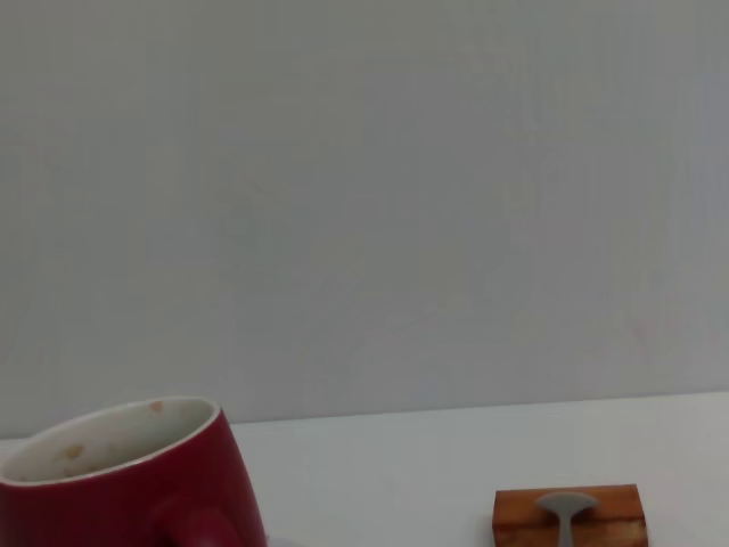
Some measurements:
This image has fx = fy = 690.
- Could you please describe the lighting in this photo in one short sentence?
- The lighting is rather dim and soft.
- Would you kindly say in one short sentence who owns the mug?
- I can't tell who owns the mug from this photo.
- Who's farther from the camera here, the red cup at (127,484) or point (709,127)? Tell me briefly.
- Depth comparison of the red cup at (127,484) and point (709,127): the farther is point (709,127).
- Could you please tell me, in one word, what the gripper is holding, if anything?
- Nothing
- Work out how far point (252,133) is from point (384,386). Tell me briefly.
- Taking depth into account, point (252,133) and point (384,386) are 19 cm apart.
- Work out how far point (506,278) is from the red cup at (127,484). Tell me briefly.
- Measured in 3D, the distance from point (506,278) to the red cup at (127,484) is 29 cm.
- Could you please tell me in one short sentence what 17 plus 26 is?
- 17 plus 26 is 43.
